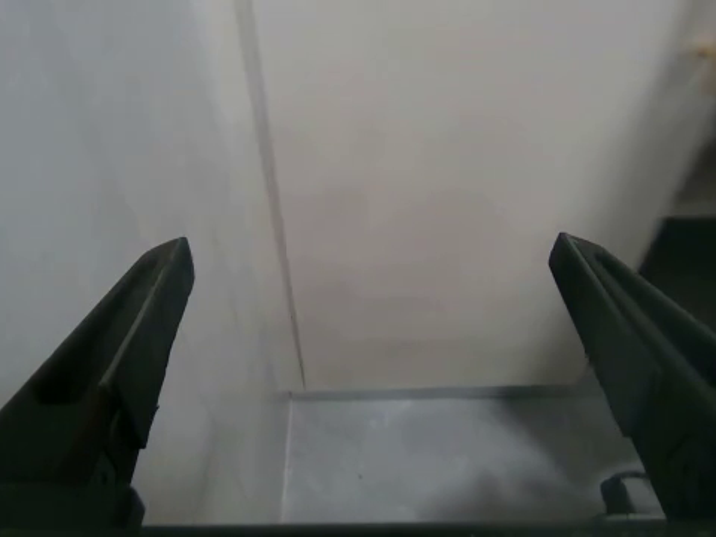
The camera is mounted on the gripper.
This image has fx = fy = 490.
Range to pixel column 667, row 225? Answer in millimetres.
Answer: ~517 millimetres
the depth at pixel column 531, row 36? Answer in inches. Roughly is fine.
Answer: ~15 inches
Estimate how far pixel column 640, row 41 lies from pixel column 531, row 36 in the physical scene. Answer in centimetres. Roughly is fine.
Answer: ~9 centimetres
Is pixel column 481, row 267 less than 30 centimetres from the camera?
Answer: no
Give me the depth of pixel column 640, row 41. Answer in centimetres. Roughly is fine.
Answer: ~39 centimetres
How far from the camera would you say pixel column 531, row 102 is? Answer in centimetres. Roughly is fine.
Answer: ~42 centimetres
